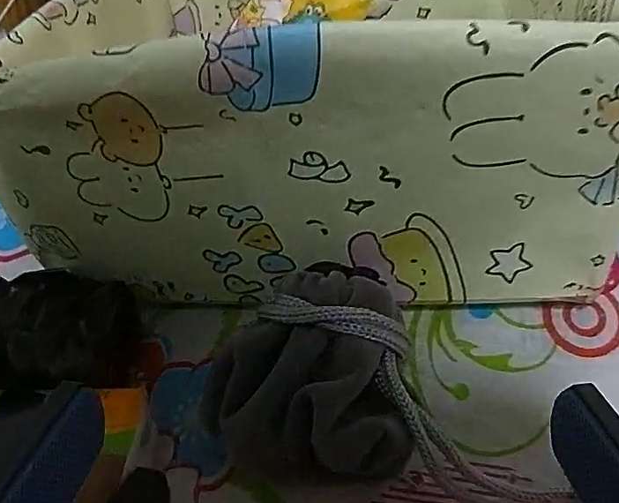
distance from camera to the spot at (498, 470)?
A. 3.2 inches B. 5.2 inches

B

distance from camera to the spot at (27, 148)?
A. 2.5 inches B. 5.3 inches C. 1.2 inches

B

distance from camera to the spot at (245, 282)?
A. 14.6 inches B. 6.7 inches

B

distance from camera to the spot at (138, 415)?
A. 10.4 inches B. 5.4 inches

B

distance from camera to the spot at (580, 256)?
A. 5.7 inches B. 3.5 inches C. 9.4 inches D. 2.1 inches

A

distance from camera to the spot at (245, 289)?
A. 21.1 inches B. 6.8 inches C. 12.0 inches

B

